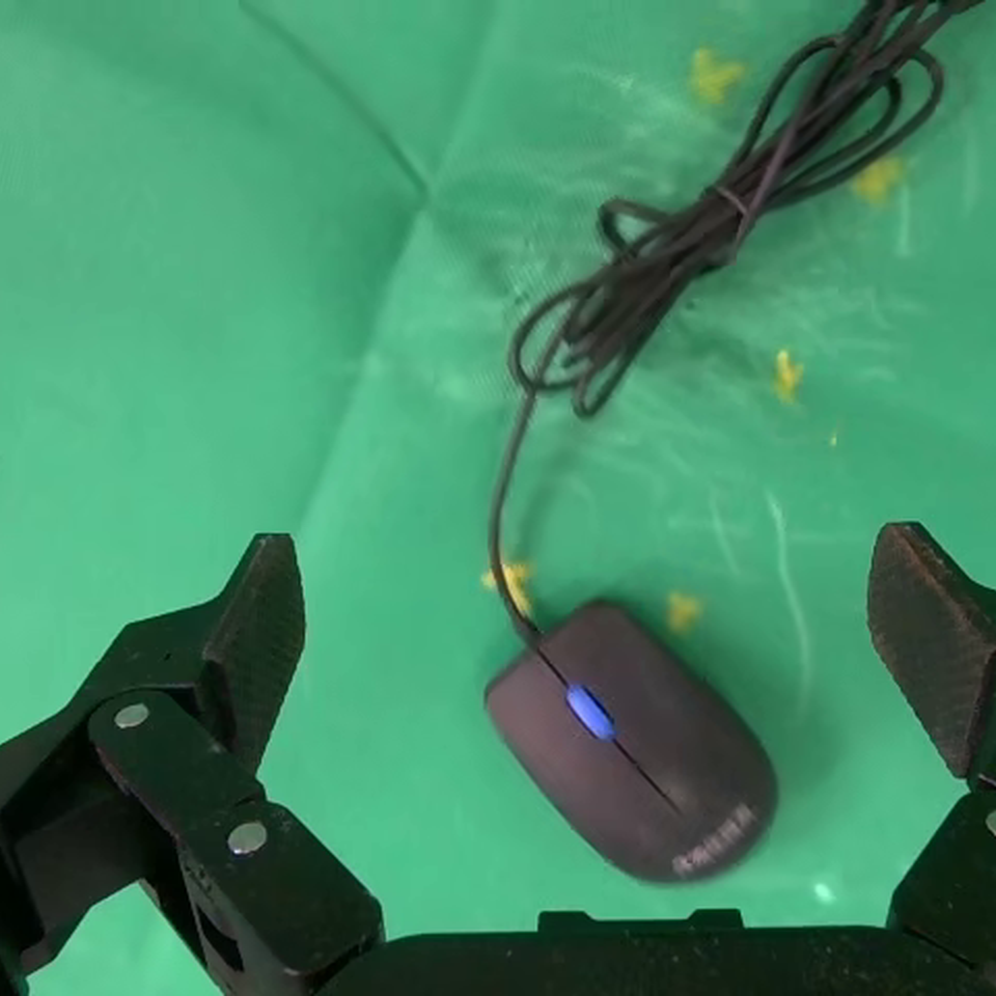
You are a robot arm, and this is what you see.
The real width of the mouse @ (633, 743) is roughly 6 centimetres.
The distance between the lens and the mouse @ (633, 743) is 28 centimetres.
